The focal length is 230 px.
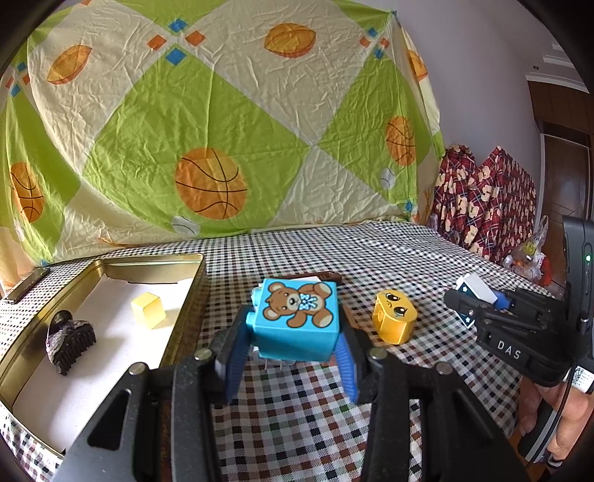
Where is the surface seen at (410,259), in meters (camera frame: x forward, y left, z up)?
(0.407, -0.240, -0.011)

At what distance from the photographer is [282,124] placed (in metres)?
0.45

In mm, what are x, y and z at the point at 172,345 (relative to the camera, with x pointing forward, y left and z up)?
(142, 87, -68)

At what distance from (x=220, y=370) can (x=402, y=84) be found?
819mm

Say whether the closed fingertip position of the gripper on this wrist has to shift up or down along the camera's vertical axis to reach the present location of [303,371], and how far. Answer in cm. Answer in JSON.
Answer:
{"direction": "down", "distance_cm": 6.8}

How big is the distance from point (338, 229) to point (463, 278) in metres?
0.41

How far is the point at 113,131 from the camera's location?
309 mm

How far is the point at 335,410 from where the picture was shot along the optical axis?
14.0 cm

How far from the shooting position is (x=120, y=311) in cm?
22.6

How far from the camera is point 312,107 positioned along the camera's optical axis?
17.87 inches

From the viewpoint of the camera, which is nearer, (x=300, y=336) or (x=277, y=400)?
(x=300, y=336)

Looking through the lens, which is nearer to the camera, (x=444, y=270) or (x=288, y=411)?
(x=288, y=411)

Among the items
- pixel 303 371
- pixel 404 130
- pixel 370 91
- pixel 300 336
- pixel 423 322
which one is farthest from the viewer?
pixel 404 130

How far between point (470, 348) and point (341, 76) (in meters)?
0.63

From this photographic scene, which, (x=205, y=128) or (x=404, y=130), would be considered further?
(x=404, y=130)

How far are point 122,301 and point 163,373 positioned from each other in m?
0.26

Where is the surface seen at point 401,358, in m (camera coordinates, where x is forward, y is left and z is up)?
(0.182, -0.106, -0.101)

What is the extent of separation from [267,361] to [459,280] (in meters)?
0.19

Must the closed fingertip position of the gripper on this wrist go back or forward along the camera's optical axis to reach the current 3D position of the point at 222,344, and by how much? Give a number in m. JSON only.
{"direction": "back", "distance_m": 0.047}

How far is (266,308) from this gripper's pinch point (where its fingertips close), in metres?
0.03

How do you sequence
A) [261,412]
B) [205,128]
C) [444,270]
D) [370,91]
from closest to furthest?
1. [261,412]
2. [444,270]
3. [205,128]
4. [370,91]

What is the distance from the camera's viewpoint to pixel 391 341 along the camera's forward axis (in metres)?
0.20

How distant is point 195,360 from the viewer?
0.07m

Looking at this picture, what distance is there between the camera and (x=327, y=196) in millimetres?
552

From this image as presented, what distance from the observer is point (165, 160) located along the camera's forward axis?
383 mm

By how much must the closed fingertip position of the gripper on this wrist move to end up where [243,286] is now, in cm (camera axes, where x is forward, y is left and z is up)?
(18.7, 6.6, -1.2)

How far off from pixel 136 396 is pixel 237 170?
46.3 centimetres
